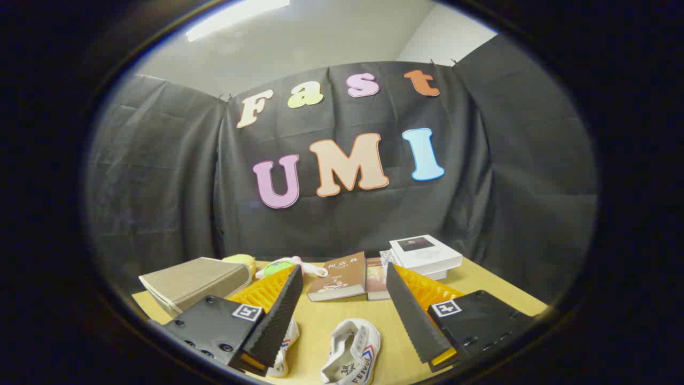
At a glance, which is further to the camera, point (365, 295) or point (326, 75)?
point (326, 75)

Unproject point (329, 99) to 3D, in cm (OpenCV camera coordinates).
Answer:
(-9.5, -68.5, 88.4)

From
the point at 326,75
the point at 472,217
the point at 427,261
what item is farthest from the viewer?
the point at 326,75

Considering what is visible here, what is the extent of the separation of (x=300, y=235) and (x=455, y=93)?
1.364m

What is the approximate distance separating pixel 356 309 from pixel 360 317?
0.038 meters

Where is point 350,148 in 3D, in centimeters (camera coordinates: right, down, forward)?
(2.3, -30.2, 87.2)

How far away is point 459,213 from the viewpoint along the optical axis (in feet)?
2.563

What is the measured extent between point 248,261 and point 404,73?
1453mm

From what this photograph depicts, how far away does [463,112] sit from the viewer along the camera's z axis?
0.720m

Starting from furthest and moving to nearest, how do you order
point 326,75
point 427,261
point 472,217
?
point 326,75 → point 472,217 → point 427,261

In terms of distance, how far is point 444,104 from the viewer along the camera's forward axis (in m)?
0.757

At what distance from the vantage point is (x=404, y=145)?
824mm

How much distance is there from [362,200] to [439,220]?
16.34 inches

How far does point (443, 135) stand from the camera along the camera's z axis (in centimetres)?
77.9

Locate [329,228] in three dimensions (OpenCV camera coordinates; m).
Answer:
(-0.084, 0.174, 0.914)

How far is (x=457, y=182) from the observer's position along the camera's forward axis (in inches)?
30.04

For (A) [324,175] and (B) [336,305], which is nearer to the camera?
(B) [336,305]

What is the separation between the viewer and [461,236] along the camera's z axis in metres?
0.779

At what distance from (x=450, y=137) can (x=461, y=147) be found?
9.0 centimetres

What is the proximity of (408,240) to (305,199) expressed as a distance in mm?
574

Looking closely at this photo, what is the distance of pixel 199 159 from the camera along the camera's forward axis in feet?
2.693

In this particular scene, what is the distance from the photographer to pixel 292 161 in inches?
36.64

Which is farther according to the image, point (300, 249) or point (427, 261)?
point (300, 249)
